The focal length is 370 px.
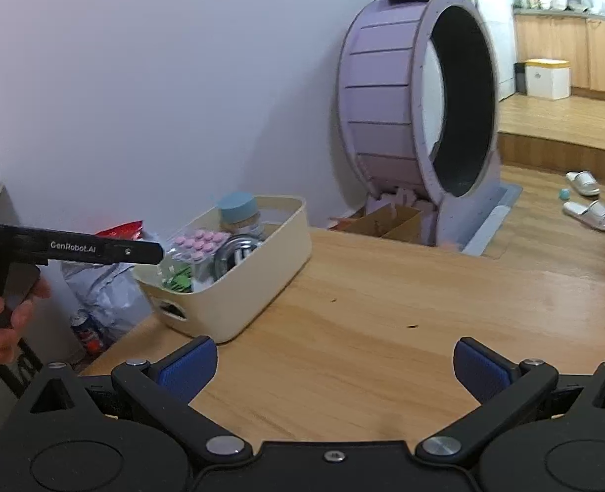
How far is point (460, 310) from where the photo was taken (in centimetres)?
32.3

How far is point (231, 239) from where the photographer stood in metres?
0.393

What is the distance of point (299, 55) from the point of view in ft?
3.600

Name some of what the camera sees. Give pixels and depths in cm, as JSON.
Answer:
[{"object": "cream container", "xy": [271, 279], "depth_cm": 38.9}, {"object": "large purple wheel", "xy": [419, 106], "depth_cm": 94.9}]

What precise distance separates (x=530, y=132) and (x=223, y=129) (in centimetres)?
167.4

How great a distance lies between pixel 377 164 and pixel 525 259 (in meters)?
0.617

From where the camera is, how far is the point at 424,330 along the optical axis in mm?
314

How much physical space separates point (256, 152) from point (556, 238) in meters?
1.121

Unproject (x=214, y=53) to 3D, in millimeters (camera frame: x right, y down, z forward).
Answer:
(-250, -529, 905)

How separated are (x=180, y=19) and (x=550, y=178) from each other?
1.757 meters

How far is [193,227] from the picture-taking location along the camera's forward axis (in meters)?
0.465

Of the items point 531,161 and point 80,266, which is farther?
point 531,161

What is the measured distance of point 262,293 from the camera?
379mm

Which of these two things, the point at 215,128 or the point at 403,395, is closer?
the point at 403,395

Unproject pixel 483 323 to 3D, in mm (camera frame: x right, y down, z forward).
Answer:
(161, 70, 299)

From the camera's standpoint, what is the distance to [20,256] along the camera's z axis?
0.208m

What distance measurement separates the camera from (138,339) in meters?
0.392

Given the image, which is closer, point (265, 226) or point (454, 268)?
point (454, 268)
